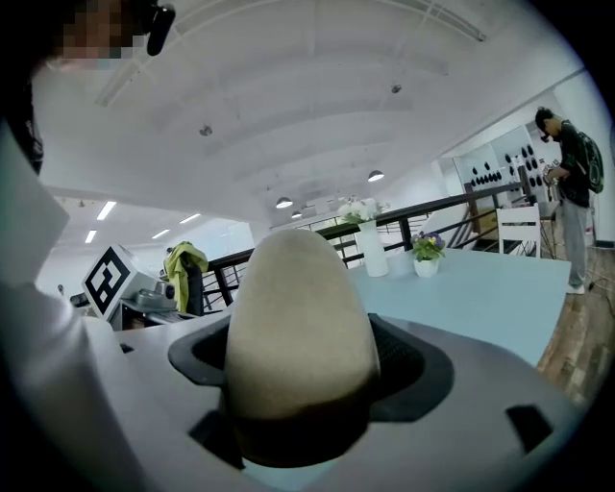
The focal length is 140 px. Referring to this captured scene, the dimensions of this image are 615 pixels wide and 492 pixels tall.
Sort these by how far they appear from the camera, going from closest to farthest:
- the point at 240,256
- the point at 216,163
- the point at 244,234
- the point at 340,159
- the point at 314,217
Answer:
1. the point at 240,256
2. the point at 216,163
3. the point at 340,159
4. the point at 244,234
5. the point at 314,217

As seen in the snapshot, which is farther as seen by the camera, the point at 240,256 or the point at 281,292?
the point at 240,256

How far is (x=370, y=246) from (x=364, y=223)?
0.102m

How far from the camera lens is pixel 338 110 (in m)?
2.458

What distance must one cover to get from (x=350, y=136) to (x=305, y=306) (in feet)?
14.981

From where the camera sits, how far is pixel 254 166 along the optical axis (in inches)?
147.76

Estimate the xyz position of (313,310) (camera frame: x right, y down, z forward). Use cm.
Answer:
(0.3, 4.0, 8.0)

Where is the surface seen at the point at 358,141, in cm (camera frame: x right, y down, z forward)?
(145.9, -294.9, 361.7)

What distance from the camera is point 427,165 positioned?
122.84 inches

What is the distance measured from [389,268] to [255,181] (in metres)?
4.738

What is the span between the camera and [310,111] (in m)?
2.416

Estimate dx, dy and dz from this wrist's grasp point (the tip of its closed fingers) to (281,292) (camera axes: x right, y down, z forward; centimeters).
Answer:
(-1.0, -2.2, -2.1)

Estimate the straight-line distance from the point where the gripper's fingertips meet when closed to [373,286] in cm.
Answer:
47.2

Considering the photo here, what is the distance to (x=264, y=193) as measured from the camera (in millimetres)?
4949

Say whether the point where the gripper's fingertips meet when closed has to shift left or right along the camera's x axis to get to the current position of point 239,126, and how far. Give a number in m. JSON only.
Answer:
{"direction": "left", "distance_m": 1.365}

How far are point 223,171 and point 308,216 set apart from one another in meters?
3.964

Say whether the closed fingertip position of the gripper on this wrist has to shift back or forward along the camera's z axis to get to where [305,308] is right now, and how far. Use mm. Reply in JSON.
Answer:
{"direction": "back", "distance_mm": 26}

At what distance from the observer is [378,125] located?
3006 mm

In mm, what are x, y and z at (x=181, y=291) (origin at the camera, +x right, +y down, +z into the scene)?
(-779, 300, 690)

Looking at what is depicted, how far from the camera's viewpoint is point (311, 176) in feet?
15.436

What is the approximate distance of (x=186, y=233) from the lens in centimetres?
434.1

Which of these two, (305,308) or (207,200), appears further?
(207,200)

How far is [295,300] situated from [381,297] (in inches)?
16.62

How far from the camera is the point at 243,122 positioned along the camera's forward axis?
7.249 ft

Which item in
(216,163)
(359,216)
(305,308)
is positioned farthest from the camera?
(216,163)

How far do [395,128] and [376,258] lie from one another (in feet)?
15.352

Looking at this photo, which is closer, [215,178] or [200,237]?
[215,178]
